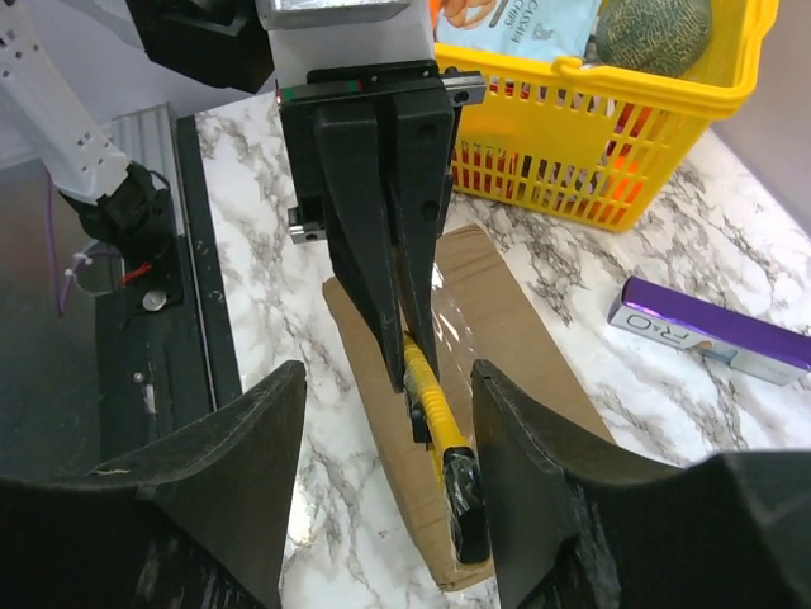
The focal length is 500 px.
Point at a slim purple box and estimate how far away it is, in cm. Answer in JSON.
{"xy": [762, 349], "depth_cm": 49.0}
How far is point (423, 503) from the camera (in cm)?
32.8
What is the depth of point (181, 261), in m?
0.651
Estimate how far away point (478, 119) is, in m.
0.531
